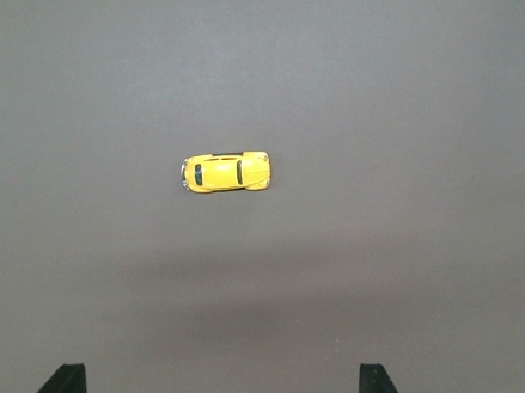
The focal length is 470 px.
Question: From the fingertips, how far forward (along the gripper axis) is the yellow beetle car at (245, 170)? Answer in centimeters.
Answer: Around 41.0 centimeters

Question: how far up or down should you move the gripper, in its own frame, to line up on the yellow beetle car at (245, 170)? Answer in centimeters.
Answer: Up: 6.1 centimeters

